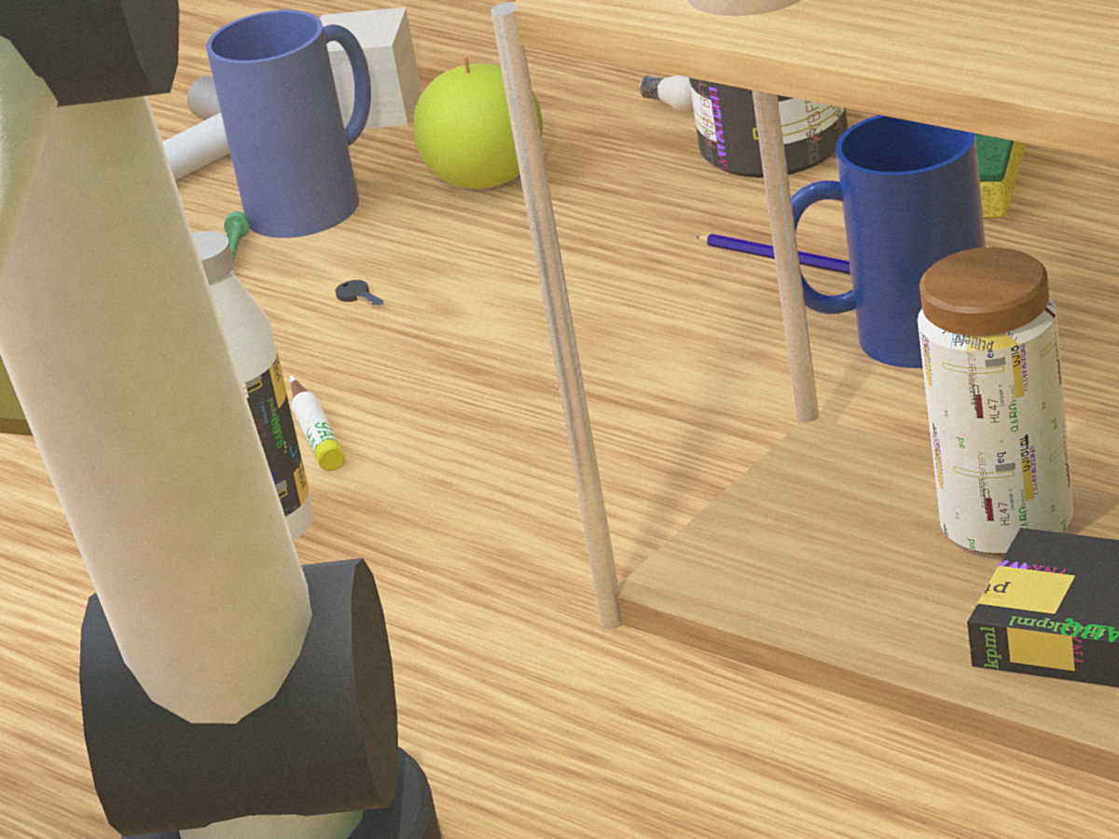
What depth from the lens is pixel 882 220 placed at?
5.440 feet

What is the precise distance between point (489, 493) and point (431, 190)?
342 millimetres

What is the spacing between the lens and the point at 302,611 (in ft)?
4.324

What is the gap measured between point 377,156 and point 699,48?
0.697 metres

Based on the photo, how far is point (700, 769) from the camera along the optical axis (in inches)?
56.85

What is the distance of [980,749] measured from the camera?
4.680ft

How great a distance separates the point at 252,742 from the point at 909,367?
510 millimetres

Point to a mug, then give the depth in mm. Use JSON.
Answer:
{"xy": [289, 119], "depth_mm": 1890}

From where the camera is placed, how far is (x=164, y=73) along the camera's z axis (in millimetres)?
1085

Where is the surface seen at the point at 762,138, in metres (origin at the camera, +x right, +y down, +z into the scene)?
(0.096, -0.133, 1.561)

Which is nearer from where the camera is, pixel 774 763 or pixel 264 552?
pixel 264 552

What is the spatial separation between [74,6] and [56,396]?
195mm

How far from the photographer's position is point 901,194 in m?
1.646

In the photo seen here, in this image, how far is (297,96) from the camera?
6.183 feet

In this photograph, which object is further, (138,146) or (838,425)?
(838,425)

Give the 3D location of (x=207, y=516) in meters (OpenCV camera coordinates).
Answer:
(-0.132, 0.037, 1.236)

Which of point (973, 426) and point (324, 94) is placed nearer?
point (973, 426)

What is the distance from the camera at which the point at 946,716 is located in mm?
1439
